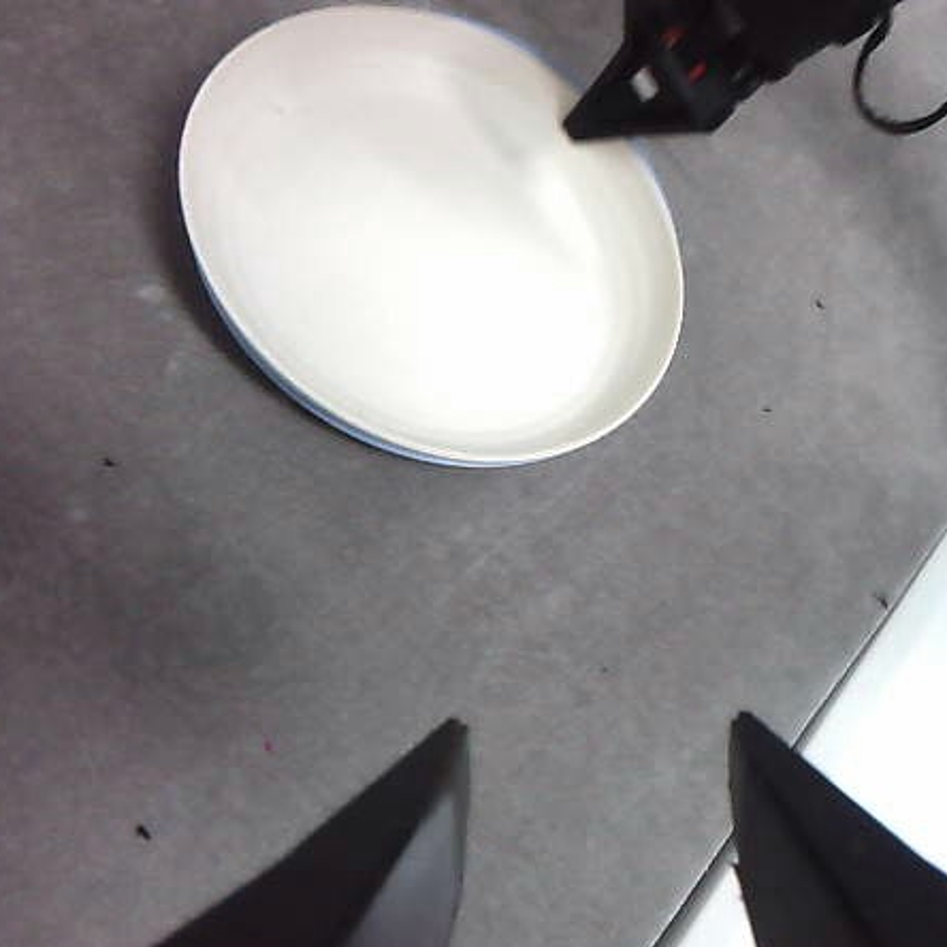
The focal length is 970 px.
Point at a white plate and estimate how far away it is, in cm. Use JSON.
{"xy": [451, 276], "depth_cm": 41.2}
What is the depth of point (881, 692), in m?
0.437
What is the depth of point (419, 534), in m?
0.369
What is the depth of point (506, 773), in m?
0.352
